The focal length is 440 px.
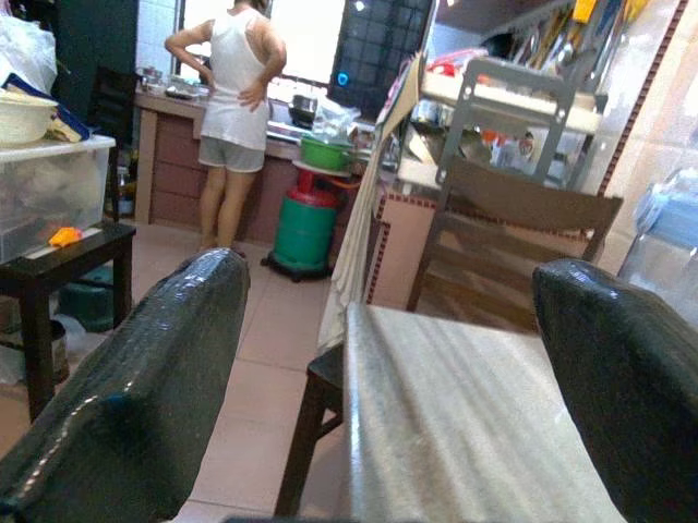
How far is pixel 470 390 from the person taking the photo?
367 millimetres

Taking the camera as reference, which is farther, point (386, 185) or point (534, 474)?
point (386, 185)

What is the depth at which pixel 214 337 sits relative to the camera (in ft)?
0.257

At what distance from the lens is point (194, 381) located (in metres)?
0.071

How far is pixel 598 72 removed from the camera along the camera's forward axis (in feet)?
4.102

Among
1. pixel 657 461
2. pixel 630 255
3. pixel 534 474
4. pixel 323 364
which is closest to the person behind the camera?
pixel 657 461

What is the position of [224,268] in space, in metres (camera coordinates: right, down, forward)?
(-0.024, 0.002, 0.086)

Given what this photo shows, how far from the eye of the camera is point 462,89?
3.575 feet

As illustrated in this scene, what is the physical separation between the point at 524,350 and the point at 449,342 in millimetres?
85

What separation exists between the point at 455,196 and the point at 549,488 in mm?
903

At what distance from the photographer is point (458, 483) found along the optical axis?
0.266 meters

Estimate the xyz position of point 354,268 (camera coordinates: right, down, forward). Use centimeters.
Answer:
(2.5, 4.0, 144.1)

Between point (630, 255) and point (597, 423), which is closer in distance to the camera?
point (597, 423)

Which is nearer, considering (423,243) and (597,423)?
(597,423)

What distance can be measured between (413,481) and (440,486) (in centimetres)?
1.6

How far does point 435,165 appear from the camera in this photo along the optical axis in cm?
116.1

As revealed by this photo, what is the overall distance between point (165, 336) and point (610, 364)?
0.228 ft

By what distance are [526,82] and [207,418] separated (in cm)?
122.6

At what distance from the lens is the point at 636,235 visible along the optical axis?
108.0cm

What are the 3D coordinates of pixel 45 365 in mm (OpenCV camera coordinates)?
(-729, 265, 1073)

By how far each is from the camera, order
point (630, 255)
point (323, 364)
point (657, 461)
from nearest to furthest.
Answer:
1. point (657, 461)
2. point (323, 364)
3. point (630, 255)

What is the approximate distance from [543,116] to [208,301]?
1.231 meters

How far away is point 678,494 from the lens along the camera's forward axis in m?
0.062
